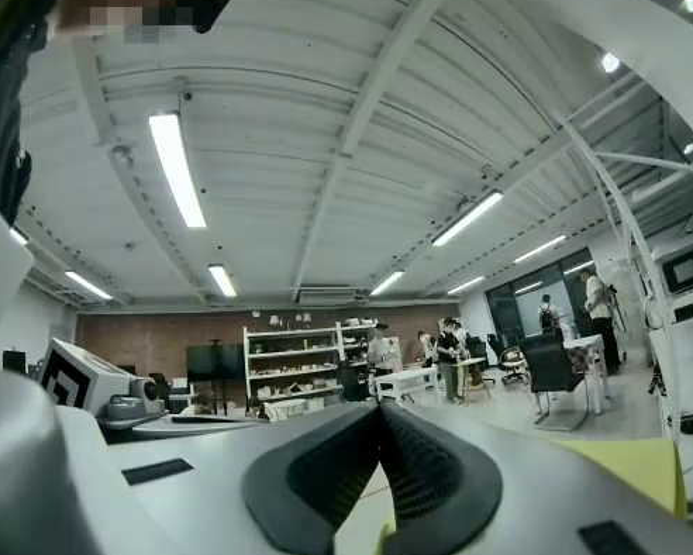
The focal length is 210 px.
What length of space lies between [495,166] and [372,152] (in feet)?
4.74

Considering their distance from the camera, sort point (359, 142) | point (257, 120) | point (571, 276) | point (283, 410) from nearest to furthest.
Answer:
1. point (257, 120)
2. point (359, 142)
3. point (283, 410)
4. point (571, 276)

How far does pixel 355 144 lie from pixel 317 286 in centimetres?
368.5

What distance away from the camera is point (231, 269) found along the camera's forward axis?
3712 mm

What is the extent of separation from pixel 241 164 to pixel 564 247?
6272mm

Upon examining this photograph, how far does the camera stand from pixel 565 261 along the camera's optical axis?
3553mm

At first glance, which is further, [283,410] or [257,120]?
[283,410]

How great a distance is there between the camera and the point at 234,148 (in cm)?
170.6

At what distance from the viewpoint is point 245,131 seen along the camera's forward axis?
5.195ft

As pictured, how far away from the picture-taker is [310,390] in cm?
404.0

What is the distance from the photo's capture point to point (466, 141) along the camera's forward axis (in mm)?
1729

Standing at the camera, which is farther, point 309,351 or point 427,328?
point 427,328

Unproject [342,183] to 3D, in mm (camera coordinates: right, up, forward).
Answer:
(-56, 1024, 2276)

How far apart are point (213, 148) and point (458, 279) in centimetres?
523.4

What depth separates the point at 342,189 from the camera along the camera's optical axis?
2359mm

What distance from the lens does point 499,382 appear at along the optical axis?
11.284 feet

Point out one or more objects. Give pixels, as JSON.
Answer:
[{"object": "cloth", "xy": [634, 465]}]

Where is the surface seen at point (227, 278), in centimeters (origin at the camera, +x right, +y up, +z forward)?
(-183.3, 1.1, 316.9)
